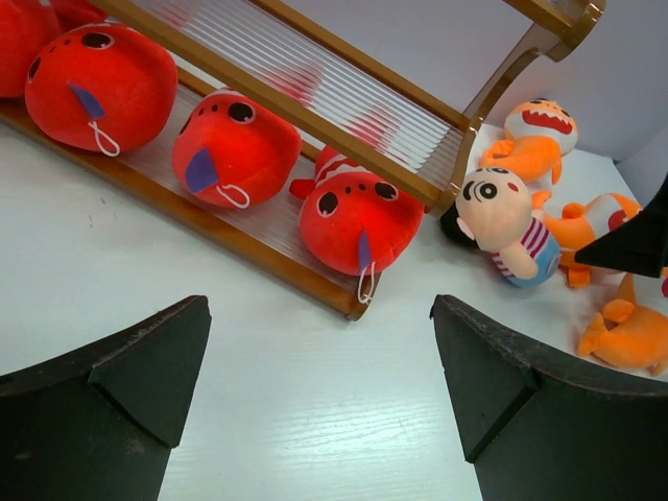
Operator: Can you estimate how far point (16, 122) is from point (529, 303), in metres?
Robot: 0.608 metres.
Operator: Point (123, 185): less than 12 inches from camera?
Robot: No.
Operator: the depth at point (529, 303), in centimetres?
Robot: 54.2 centimetres.
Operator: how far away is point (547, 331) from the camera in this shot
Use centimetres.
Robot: 52.5 centimetres.
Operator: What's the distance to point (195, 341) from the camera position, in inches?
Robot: 5.4 inches.
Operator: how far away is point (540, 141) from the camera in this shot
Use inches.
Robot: 26.0 inches.
